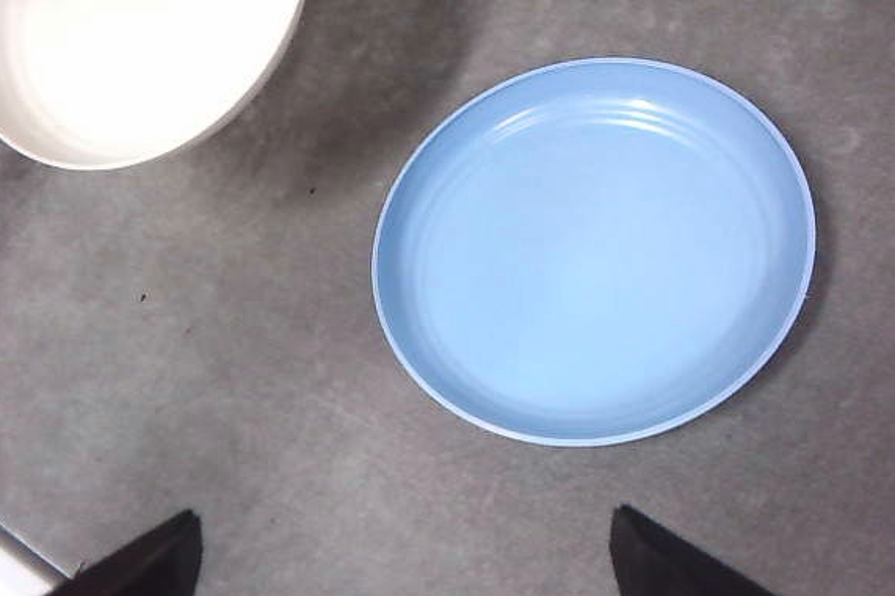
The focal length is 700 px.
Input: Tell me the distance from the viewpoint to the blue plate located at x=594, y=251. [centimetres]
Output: 35.0cm
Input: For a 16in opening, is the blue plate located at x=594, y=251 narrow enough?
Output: Yes
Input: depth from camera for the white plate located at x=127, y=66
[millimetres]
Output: 381mm
